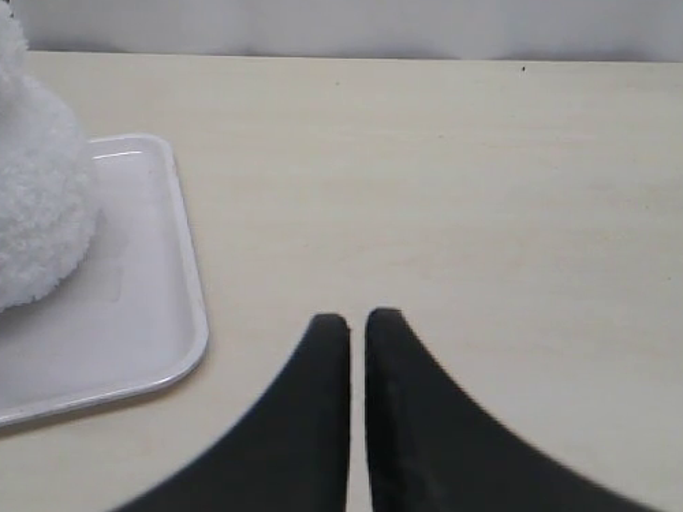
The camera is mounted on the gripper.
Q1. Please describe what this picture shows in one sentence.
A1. The picture shows a dark two-fingered gripper above a pale tabletop, with a fluffy white object resting on a light-coloured tray at the left edge.

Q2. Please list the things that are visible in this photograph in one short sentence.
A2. A fluffy white object, a light-coloured tray, a pale wooden surface and two dark gripper fingers are visible.

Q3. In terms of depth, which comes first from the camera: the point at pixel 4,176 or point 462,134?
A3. The point at pixel 4,176

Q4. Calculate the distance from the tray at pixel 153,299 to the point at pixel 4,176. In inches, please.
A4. 4.4 in

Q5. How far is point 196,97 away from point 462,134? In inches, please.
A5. 9.5 in

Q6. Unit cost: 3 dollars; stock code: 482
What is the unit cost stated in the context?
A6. 3 dollars

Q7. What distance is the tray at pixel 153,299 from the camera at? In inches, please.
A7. 15.6 in

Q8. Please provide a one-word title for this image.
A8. Tabletop

